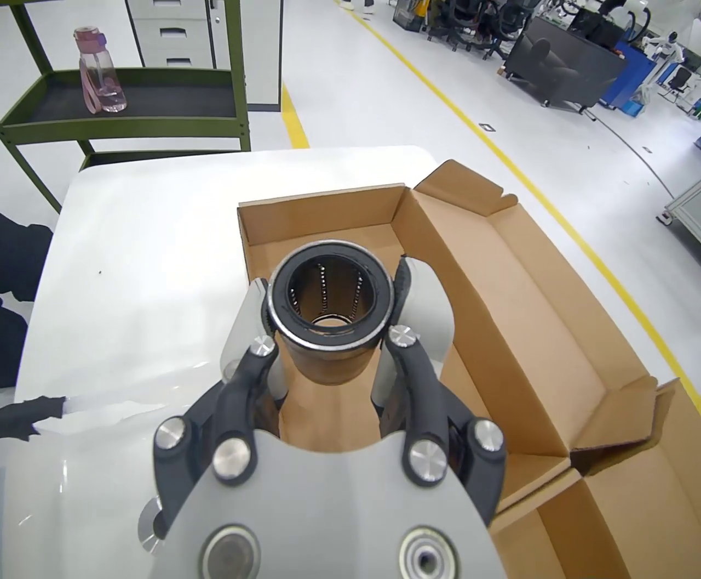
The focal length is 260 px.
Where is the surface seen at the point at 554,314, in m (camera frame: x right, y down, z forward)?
(0.295, 0.047, 0.346)

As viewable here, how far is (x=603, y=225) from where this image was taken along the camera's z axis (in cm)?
147.8

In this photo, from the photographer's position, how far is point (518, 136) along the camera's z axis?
190.8 cm

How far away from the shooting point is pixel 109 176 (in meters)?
0.367

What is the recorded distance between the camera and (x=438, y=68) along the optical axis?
245.2 centimetres

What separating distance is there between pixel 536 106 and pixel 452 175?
306.7cm

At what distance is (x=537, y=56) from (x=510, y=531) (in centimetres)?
357.7

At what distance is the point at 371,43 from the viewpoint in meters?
2.580

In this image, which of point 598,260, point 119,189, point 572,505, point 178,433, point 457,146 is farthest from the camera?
point 457,146

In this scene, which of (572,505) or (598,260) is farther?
(598,260)

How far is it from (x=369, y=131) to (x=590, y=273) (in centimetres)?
146.2

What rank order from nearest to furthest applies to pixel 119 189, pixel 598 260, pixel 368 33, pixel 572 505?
pixel 572 505 → pixel 119 189 → pixel 598 260 → pixel 368 33

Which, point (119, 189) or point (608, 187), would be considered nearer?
point (119, 189)

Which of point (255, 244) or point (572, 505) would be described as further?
point (255, 244)

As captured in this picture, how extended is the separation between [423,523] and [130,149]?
5.390ft

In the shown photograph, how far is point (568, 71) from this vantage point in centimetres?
208.5

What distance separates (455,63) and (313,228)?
11.354ft

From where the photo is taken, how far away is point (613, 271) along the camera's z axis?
1.273m

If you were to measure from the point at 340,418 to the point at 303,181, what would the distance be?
334mm

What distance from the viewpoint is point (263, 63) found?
1.473 m

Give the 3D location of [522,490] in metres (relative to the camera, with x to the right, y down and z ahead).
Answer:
(0.130, 0.150, 0.173)

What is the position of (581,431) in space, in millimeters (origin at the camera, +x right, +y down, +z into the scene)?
(211, 132, 210)

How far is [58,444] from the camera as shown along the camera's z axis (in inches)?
8.00
